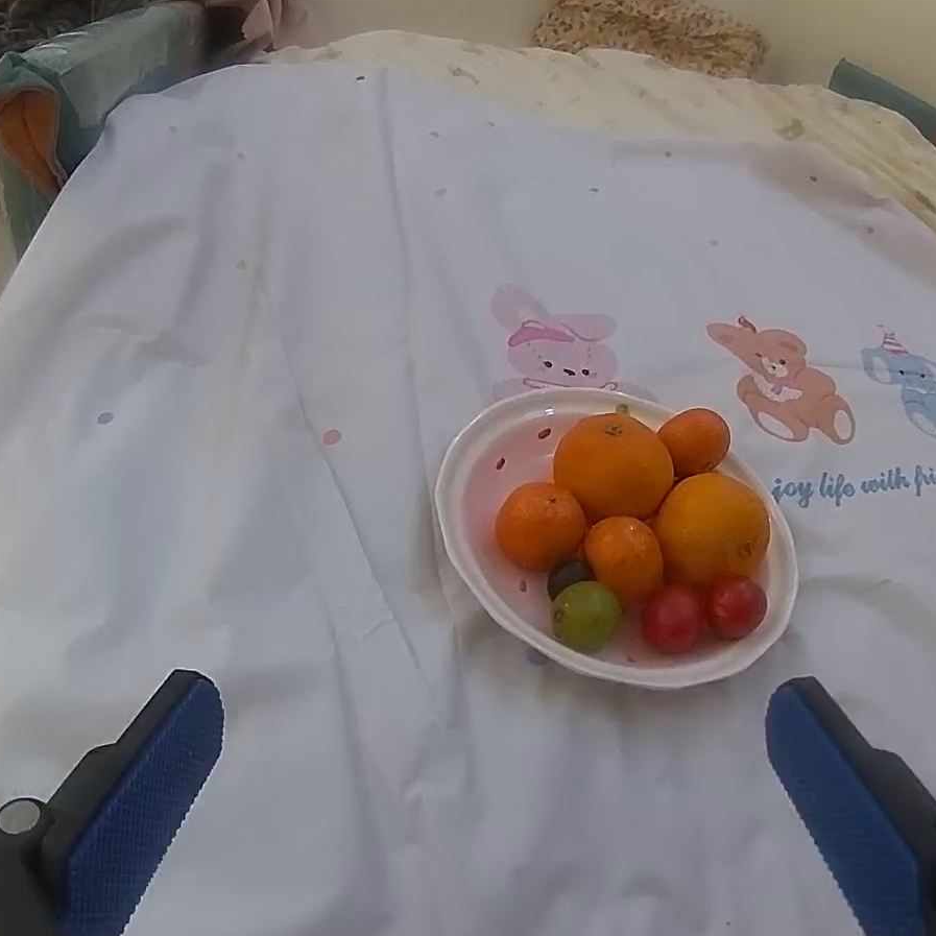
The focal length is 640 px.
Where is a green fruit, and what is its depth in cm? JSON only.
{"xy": [583, 615], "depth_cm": 28.3}
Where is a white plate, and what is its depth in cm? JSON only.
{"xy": [508, 445], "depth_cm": 36.6}
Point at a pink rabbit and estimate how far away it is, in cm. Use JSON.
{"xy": [554, 351], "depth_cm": 43.4}
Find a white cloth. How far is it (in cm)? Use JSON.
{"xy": [537, 906], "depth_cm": 20.9}
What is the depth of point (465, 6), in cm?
123.0
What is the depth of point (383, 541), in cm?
30.8
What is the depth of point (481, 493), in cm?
34.2
